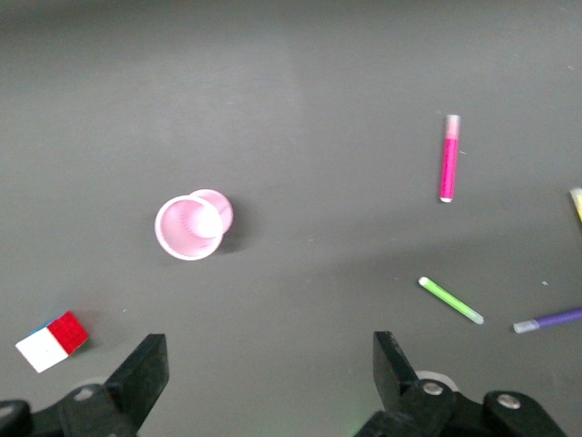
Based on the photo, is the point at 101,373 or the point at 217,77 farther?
the point at 101,373

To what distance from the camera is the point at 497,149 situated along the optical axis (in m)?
0.549

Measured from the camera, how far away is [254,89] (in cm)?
53.4

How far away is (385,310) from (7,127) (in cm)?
67.8

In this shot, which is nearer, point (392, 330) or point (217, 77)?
point (217, 77)

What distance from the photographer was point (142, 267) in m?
0.593

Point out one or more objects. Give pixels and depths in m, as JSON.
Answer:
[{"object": "pink cup", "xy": [192, 225], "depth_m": 0.565}]

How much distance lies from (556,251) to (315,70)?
495 mm

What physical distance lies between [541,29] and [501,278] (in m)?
0.385

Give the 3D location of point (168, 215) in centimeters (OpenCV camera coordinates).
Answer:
(-17.9, -1.0, 50.3)

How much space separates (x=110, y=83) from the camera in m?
0.533

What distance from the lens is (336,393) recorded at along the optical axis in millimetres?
641

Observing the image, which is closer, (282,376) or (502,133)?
(502,133)

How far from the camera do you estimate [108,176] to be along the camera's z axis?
562 millimetres

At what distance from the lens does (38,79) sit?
0.532 metres

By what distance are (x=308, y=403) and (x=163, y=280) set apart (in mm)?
346

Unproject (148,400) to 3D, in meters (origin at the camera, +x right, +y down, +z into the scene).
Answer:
(-0.055, 0.068, 0.133)

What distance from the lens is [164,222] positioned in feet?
1.626
